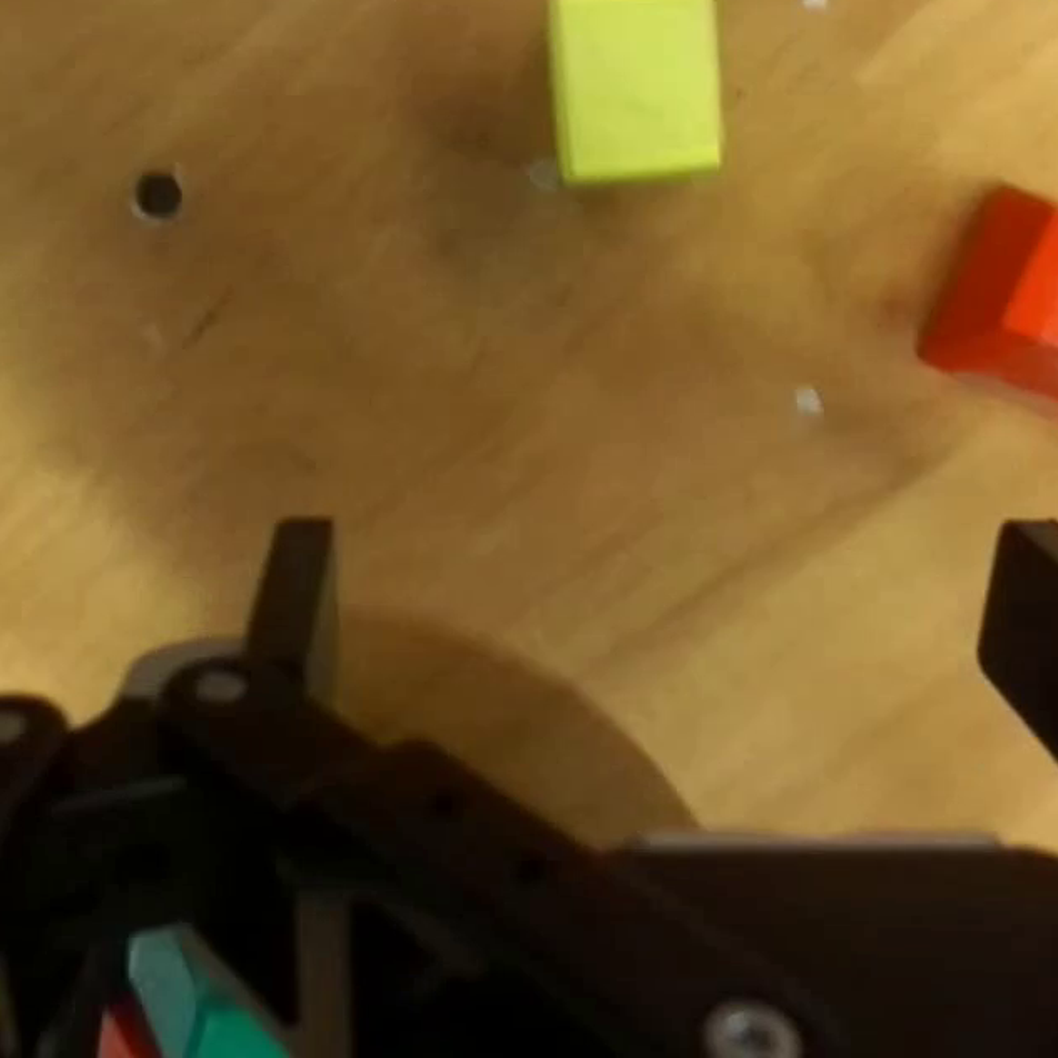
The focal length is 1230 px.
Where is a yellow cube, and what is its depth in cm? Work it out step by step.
Position in the image: (639, 99)
Opposite edges: (552, 83), (717, 71)
Size in the image = √((717 − 552)² + (83 − 71)²) = 165 px
True size ≈ 2.7 cm
Distance from the camera = focal length × true size / size in the image = 1230 × 2.7 / 165 = 20.1 cm
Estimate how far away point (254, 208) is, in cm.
24.0
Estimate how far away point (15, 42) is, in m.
0.232
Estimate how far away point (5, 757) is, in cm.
10.2
